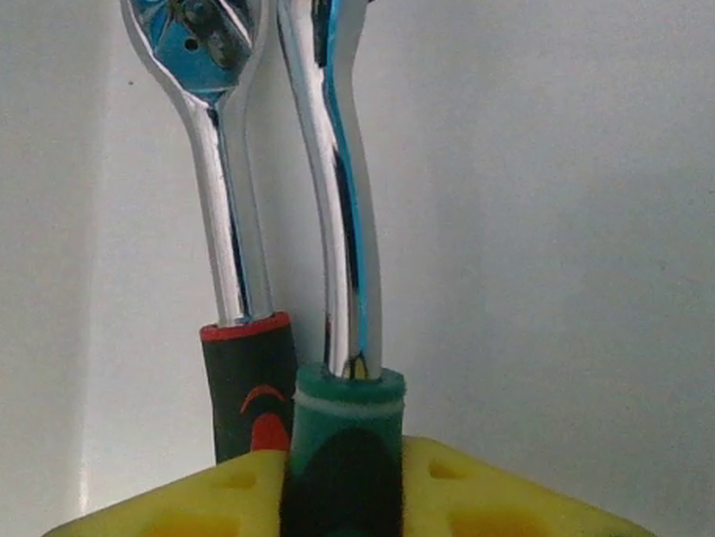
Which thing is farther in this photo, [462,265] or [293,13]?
[462,265]

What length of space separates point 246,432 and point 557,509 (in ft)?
0.20

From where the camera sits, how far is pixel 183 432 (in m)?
0.14

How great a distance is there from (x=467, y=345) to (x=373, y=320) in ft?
0.12

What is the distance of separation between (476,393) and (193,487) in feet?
0.19

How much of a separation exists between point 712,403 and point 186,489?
8.2 cm

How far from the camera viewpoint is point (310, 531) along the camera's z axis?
7.7 cm

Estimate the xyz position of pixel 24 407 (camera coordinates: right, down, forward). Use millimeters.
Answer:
(-90, 38, 162)

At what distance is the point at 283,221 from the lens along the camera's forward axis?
0.419 ft

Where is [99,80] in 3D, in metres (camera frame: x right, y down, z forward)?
(-0.063, -0.046, 0.145)

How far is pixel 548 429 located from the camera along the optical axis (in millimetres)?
111

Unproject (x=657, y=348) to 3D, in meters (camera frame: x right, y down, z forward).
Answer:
(0.049, 0.013, 0.103)

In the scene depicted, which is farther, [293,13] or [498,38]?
[498,38]

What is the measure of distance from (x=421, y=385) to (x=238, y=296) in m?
0.04

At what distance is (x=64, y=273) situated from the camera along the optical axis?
0.502ft

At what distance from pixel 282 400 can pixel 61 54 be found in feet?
0.34

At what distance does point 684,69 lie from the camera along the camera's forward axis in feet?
0.32

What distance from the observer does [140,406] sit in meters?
0.15

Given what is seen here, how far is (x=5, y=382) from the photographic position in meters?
0.16

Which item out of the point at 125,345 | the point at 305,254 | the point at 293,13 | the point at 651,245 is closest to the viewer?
the point at 293,13

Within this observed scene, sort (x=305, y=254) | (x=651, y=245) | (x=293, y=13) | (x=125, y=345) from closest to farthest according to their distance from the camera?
1. (x=293, y=13)
2. (x=651, y=245)
3. (x=305, y=254)
4. (x=125, y=345)

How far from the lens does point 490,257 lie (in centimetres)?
11.2

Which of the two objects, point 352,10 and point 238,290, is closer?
point 352,10
